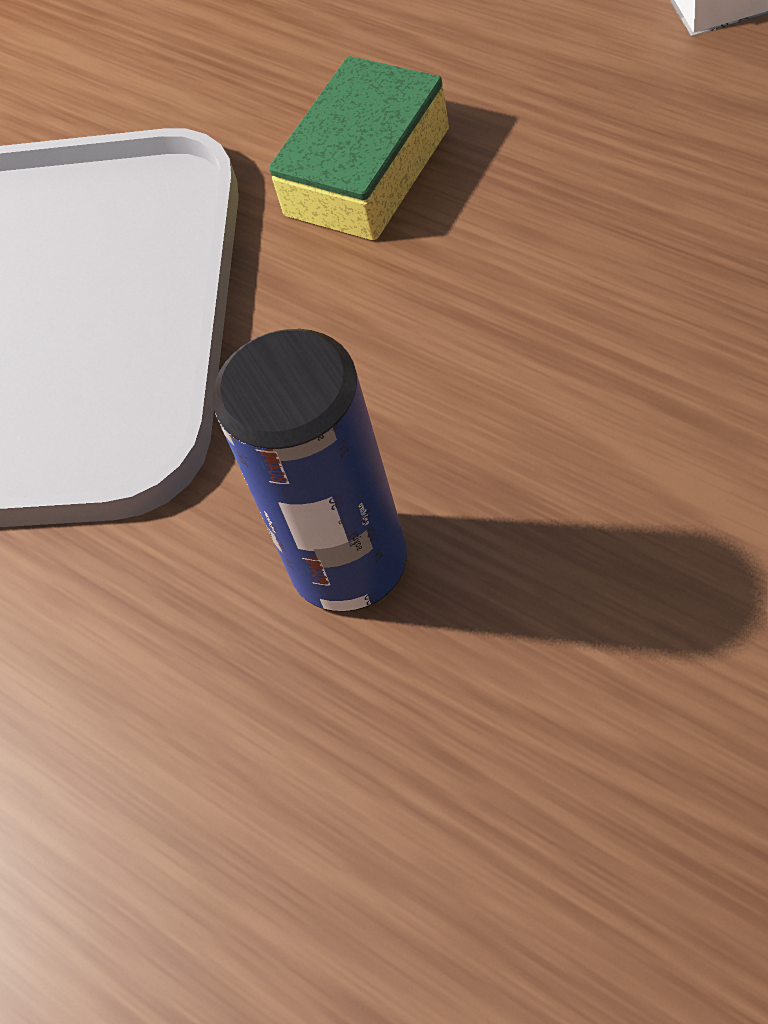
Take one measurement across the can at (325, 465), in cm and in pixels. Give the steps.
Real size ~ 5.1 cm
Edge pixels: (254, 498), (376, 442)
Size in the image = sqrt((376 - 254)**2 + (498 - 442)**2) = 134 px
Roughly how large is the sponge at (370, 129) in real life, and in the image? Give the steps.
Real size ~ 9.6 cm
Edge pixels: (310, 222), (409, 69)
Size in the image = sqrt((409 - 310)**2 + (222 - 69)**2) = 182 px
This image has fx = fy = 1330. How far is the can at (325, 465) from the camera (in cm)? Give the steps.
Depth = focal length * real size / size in the image = 1330 * 5.1 / 134 = 50.6 cm
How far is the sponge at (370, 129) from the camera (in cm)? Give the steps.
Depth = focal length * real size / size in the image = 1330 * 9.6 / 182 = 70.2 cm
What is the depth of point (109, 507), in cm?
60.9
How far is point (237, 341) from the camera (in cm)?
66.4
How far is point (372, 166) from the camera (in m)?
0.662
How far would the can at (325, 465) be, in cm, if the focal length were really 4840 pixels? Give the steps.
Depth = focal length * real size / size in the image = 4840 * 5.1 / 134 = 184.2 cm
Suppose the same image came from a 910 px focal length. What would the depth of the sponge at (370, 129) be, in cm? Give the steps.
Depth = focal length * real size / size in the image = 910 * 9.6 / 182 = 48.0 cm
